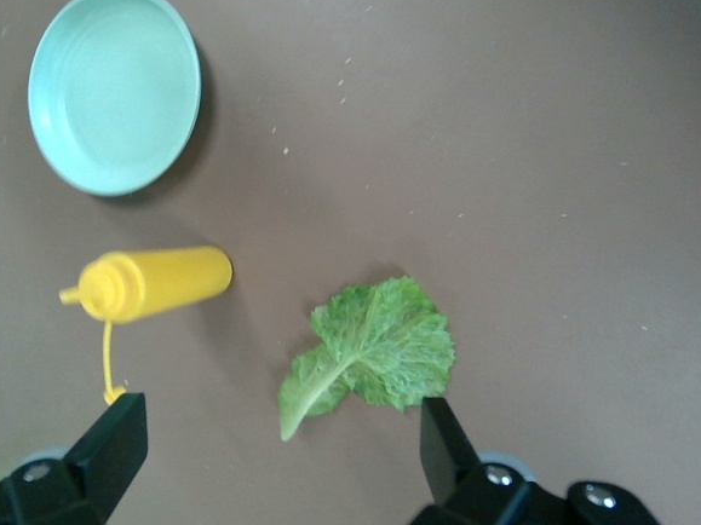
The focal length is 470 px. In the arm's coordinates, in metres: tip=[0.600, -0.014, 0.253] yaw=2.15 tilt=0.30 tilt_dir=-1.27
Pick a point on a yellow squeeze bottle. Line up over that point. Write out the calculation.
Yellow squeeze bottle: at (124, 288)
Spot straight below the gripper: (382, 300)
Offset right in the picture: about -0.151 m
Offset up in the picture: about 0.022 m
Picture right, in the arm's axes = (cos(yaw), sin(yaw)) = (cos(2.15), sin(2.15)) = (-0.547, 0.837)
Picture up, in the arm's axes = (-sin(yaw), cos(yaw)) = (-0.837, -0.547)
Move = offset right * picture right + offset up * picture up = -0.151 * (-0.547, 0.837) + 0.022 * (-0.837, -0.547) = (0.064, -0.138) m
Goal = tip + move = (0.600, -0.014) + (0.064, -0.138) = (0.664, -0.152) m
Length of the move = sqrt(0.064^2 + (-0.138)^2) = 0.152 m
Lined up before the move (within 0.02 m)? 0.152 >= 0.02, so no
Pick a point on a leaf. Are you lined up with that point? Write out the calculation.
Leaf: at (384, 348)
Spot straight below the gripper: (382, 300)
Offset right in the picture: about 0.001 m
Offset up in the picture: about -0.042 m
Picture right, in the arm's axes = (cos(yaw), sin(yaw)) = (cos(2.15), sin(2.15)) = (-0.547, 0.837)
Picture up, in the arm's axes = (-sin(yaw), cos(yaw)) = (-0.837, -0.547)
Move = offset right * picture right + offset up * picture up = 0.001 * (-0.547, 0.837) + (-0.042) * (-0.837, -0.547) = (0.035, 0.024) m
Goal = tip + move = (0.600, -0.014) + (0.035, 0.024) = (0.635, 0.010) m
Length of the move = sqrt(0.035^2 + 0.024^2) = 0.042 m
Lined up (within 0.02 m)? 0.042 >= 0.02, so no
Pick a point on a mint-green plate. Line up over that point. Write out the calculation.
Mint-green plate: at (115, 70)
Spot straight below the gripper: (382, 300)
Offset right in the picture: about -0.272 m
Offset up in the picture: about 0.220 m
Picture right, in the arm's axes = (cos(yaw), sin(yaw)) = (cos(2.15), sin(2.15)) = (-0.547, 0.837)
Picture up, in the arm's axes = (-sin(yaw), cos(yaw)) = (-0.837, -0.547)
Move = offset right * picture right + offset up * picture up = -0.272 * (-0.547, 0.837) + 0.220 * (-0.837, -0.547) = (-0.035, -0.348) m
Goal = tip + move = (0.600, -0.014) + (-0.035, -0.348) = (0.565, -0.362) m
Length of the move = sqrt((-0.035)^2 + (-0.348)^2) = 0.350 m
Lined up before the move (within 0.02 m)? 0.350 >= 0.02, so no
